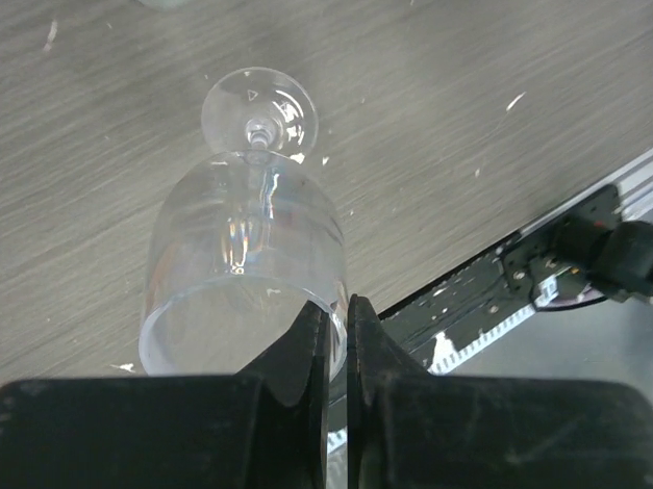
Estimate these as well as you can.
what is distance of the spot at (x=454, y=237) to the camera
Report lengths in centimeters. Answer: Estimated at 52.8 centimeters.
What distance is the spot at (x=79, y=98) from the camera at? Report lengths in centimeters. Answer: It's roughly 36.2 centimeters from the lens.
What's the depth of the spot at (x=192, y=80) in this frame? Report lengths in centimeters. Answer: Estimated at 38.5 centimeters.
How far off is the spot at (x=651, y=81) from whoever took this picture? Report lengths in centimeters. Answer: The camera is 56.0 centimeters from the spot at (x=651, y=81).
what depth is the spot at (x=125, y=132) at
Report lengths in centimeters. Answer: About 38.1 centimeters from the camera.
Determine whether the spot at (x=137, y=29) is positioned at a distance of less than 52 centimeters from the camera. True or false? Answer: true
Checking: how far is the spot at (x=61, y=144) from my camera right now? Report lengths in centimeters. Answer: 36.8 centimeters or so.
